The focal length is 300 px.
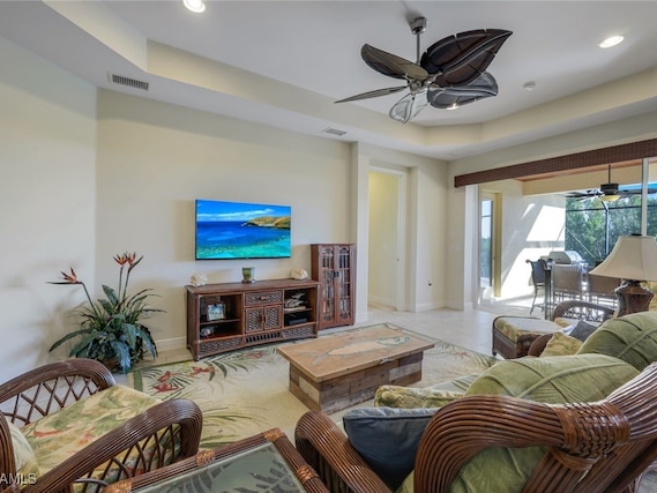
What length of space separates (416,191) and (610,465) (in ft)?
16.2

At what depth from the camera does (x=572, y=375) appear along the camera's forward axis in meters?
0.71

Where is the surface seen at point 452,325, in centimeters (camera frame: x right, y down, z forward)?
(184, 117, 451)

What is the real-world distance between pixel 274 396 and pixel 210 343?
112cm

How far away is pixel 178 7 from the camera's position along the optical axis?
233 cm

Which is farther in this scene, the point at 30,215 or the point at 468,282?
the point at 468,282

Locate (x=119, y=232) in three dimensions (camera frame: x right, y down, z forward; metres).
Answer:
(-2.16, -0.14, 3.11)

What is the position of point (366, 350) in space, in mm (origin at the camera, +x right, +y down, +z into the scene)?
(301, 823, 2388)

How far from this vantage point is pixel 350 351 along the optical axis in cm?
237

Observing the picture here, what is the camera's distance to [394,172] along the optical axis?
525 centimetres

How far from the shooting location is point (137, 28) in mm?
2569

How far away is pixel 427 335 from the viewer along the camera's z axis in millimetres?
4012

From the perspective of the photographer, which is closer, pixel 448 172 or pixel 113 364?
pixel 113 364

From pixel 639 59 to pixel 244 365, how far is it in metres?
4.83

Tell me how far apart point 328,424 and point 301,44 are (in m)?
3.00

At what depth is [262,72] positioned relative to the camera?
10.6 ft

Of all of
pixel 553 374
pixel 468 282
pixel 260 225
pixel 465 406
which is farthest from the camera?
pixel 468 282

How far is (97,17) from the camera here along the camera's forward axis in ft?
7.47

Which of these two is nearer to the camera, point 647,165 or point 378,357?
point 378,357

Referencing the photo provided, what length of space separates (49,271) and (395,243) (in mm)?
4781

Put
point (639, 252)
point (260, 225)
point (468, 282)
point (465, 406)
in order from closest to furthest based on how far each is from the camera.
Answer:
point (465, 406) → point (639, 252) → point (260, 225) → point (468, 282)

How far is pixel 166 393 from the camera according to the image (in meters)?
2.43

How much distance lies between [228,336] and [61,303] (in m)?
1.51
